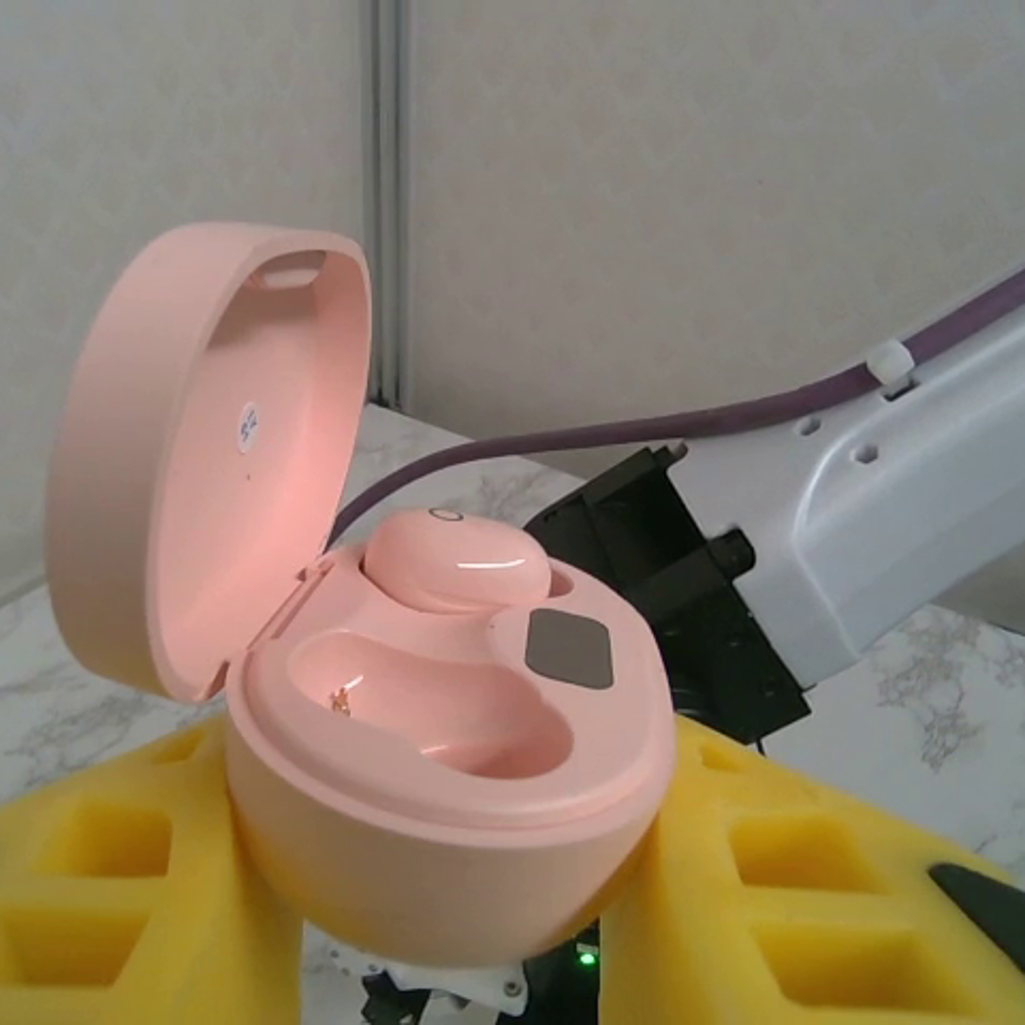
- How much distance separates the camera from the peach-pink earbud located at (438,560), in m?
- Around 0.087 meters
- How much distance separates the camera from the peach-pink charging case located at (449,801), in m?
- Around 0.056 meters
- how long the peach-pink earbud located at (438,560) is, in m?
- Around 0.020 meters
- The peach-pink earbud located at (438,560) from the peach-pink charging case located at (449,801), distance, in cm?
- Around 3.5 centimeters
